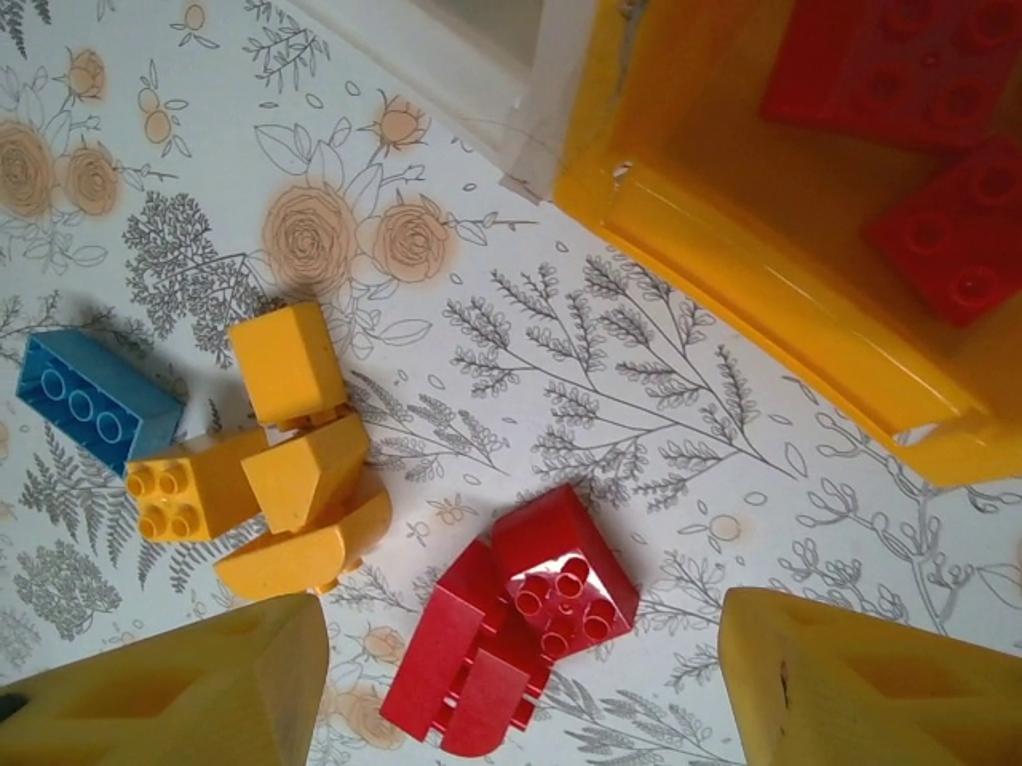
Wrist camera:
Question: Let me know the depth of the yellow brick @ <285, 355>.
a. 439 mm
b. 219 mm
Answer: b

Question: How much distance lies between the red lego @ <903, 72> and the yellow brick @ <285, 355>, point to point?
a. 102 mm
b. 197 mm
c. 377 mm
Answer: b

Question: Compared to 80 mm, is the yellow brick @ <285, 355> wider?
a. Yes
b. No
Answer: b

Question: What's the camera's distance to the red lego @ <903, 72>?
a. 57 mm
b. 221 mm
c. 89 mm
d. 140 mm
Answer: d

